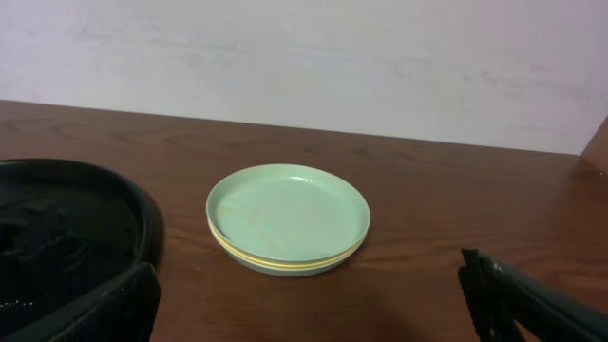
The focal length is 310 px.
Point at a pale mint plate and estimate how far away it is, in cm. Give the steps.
Location: (288, 213)
Endpoints: (207, 214), (370, 214)
Apparent span = 370 - 207 = 163 px
Actual span ≈ 18.1 cm
Distance = focal length * actual span / apparent span = 310 * 18.1 / 163 = 34.4 cm
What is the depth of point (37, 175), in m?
0.392
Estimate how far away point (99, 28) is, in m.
0.540
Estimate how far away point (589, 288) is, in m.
0.321
